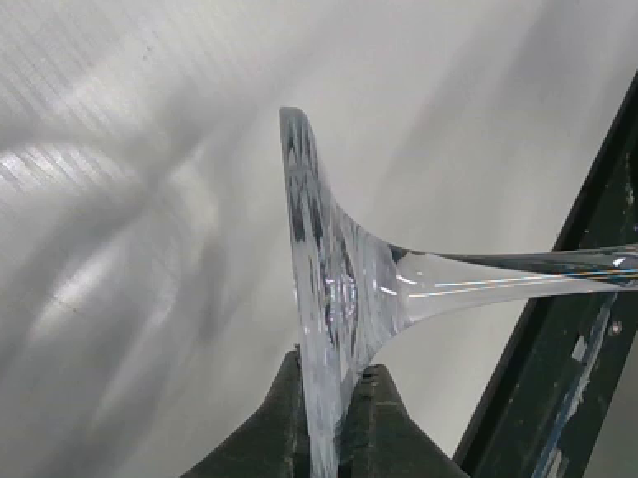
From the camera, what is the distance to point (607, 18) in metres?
0.349

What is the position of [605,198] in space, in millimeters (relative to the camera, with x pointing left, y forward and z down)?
(-168, 366, -24)

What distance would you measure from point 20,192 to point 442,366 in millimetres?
172

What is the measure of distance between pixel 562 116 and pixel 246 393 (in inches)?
8.78

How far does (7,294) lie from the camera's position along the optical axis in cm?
13.3

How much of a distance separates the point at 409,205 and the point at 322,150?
4.8 cm

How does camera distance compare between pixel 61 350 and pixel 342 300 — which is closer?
pixel 342 300

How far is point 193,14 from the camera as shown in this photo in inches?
6.33

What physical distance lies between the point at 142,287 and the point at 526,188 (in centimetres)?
19.9

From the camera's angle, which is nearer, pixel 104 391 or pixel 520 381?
pixel 104 391

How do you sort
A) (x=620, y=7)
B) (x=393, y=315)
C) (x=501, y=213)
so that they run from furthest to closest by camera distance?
(x=620, y=7)
(x=501, y=213)
(x=393, y=315)

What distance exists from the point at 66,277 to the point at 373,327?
0.220ft

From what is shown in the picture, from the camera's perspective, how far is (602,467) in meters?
0.408

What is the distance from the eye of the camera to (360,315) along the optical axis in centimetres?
11.8

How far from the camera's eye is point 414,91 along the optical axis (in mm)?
226

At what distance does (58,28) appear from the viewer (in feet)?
0.453

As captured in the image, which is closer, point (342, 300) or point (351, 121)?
point (342, 300)

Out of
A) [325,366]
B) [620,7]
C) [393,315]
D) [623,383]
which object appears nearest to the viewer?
[325,366]

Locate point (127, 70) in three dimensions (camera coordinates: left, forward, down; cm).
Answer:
(4.1, 14.9, -3.7)

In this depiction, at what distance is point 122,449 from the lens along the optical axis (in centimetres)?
15.3

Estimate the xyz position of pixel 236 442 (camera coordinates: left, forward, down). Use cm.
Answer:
(1.2, 9.2, 2.9)

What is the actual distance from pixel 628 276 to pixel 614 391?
32.8cm

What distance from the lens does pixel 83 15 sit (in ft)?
0.464
